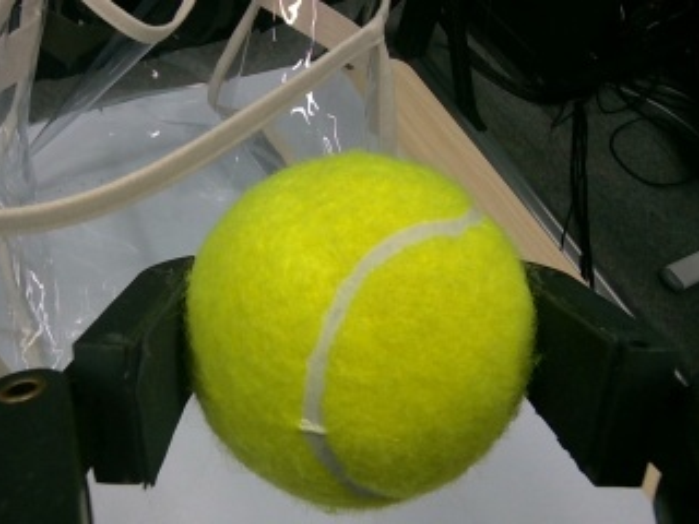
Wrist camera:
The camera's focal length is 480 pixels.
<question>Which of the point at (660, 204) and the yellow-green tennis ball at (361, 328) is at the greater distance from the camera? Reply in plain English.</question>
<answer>Checking the point at (660, 204) against the yellow-green tennis ball at (361, 328), the farther from the camera turns out to be the point at (660, 204).</answer>
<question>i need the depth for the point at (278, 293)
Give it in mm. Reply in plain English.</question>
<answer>The distance from the camera to the point at (278, 293) is 71 millimeters.</answer>
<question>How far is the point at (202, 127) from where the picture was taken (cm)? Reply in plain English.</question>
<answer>Measured from the camera, the point at (202, 127) is 43.4 centimeters away.</answer>
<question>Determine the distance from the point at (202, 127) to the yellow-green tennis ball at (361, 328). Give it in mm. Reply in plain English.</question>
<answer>Between the point at (202, 127) and the yellow-green tennis ball at (361, 328), the distance is 414 millimeters.</answer>
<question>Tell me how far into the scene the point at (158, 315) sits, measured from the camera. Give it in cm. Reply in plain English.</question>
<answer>In camera coordinates, the point at (158, 315) has a depth of 7.3 centimeters.</answer>
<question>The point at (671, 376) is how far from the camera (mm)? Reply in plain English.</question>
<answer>In camera coordinates, the point at (671, 376) has a depth of 72 millimeters.</answer>
